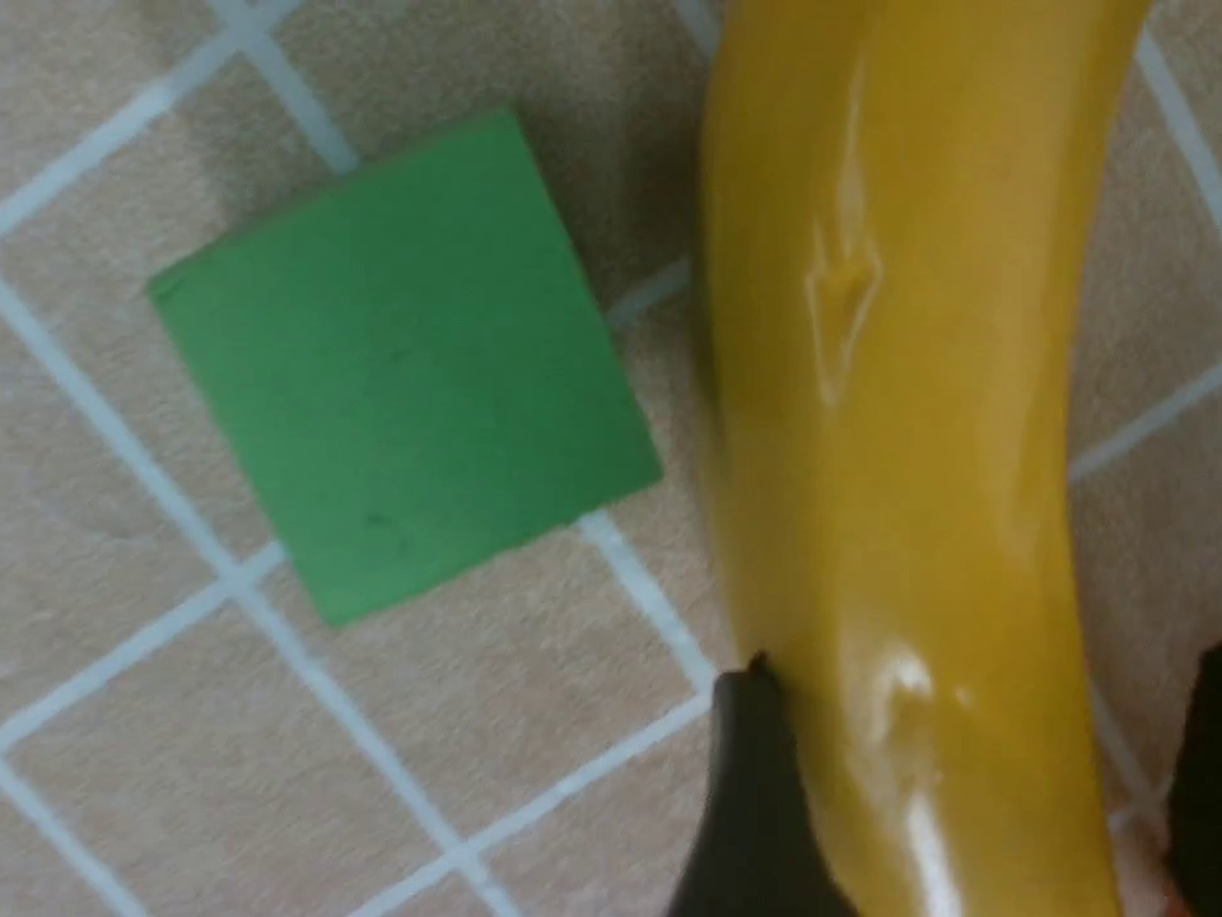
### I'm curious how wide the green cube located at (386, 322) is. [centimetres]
3.6 centimetres

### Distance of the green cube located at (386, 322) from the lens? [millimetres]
106 millimetres

